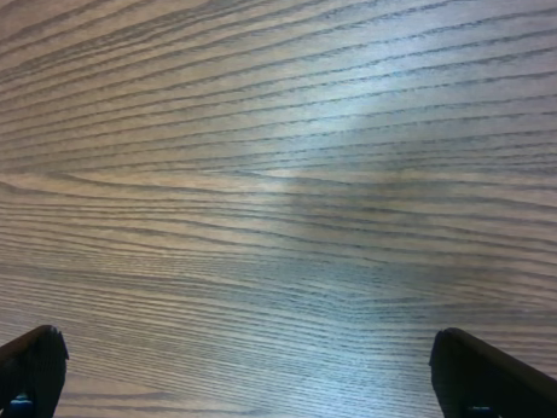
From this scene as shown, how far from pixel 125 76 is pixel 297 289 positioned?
0.174 metres

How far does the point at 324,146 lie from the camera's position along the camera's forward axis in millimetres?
225

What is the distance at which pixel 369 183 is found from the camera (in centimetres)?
22.3

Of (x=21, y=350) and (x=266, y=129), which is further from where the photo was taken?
(x=266, y=129)

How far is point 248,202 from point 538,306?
0.546 ft

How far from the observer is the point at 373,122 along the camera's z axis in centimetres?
21.6

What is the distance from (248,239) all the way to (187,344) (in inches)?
3.64

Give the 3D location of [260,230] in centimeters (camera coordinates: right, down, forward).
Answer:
(-1.2, 1.3, 24.3)

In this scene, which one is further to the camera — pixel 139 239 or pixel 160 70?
pixel 139 239

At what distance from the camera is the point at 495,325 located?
0.223 metres

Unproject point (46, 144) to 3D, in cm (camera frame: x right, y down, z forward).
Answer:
(-16.7, -4.7, 26.8)

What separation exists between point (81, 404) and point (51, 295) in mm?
95

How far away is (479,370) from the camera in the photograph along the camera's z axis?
0.080 m

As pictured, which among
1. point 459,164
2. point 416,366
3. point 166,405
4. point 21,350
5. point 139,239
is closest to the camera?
point 21,350

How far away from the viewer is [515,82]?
19.8cm

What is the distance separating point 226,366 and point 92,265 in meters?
0.122

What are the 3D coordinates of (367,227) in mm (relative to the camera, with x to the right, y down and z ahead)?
(50, 11, 228)

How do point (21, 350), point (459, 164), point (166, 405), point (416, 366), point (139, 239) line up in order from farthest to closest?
point (166, 405) > point (139, 239) > point (416, 366) > point (459, 164) > point (21, 350)

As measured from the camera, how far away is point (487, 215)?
0.697ft

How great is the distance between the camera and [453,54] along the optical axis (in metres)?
0.201

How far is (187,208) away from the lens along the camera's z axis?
252 mm

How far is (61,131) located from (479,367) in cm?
27.9

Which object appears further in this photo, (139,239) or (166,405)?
(166,405)
